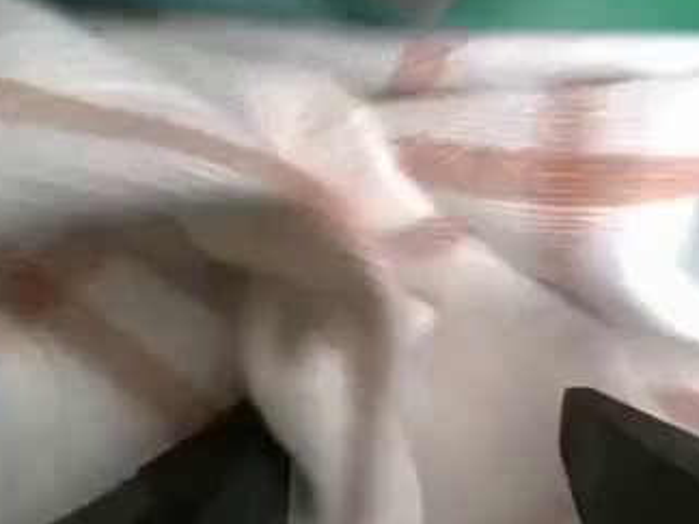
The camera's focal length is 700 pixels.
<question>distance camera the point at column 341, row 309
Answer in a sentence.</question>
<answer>It's about 91 mm away.</answer>
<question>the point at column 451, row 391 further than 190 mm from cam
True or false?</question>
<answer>False.</answer>
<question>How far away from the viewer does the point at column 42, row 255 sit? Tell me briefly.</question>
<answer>Somewhere near 95 mm.</answer>
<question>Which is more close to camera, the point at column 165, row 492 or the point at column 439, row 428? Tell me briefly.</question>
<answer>Looks like the point at column 165, row 492.</answer>
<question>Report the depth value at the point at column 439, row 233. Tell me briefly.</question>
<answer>Around 99 mm.</answer>
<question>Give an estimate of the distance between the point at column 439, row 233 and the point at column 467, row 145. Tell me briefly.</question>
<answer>Just about 13 mm.</answer>
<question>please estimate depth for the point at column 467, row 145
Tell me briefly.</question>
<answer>Close to 98 mm.</answer>
